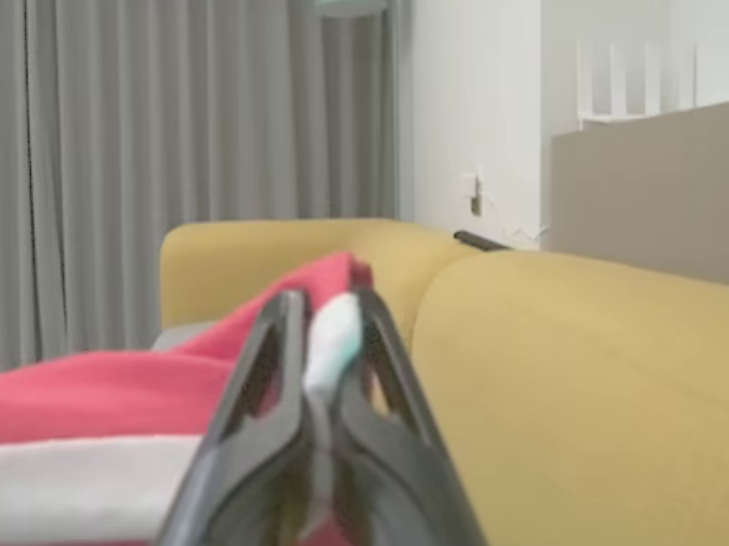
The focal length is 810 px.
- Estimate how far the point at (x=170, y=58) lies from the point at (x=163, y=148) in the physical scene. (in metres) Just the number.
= 0.39
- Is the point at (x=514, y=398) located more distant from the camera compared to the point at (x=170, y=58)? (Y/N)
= N
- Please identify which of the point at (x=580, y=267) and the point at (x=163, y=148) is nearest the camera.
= point at (x=580, y=267)
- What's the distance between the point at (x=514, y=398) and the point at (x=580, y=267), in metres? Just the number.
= 0.25
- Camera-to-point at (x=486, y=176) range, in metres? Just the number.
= 2.10
